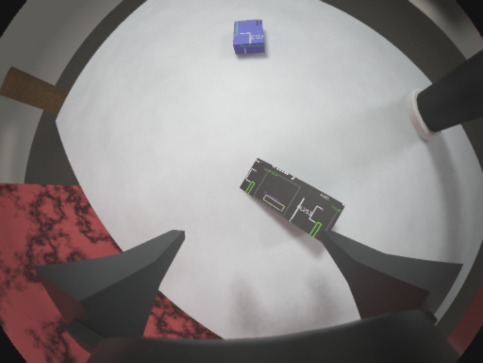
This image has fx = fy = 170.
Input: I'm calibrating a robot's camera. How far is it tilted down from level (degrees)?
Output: 81
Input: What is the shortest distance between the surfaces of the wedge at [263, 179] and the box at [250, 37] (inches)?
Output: 6.5
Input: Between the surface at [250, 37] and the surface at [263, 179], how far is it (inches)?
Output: 8.2
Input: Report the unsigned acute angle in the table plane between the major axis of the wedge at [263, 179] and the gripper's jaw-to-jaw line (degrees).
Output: 31
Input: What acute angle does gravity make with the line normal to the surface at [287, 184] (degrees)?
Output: 25
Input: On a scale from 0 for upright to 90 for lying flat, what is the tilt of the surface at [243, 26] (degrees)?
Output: 90
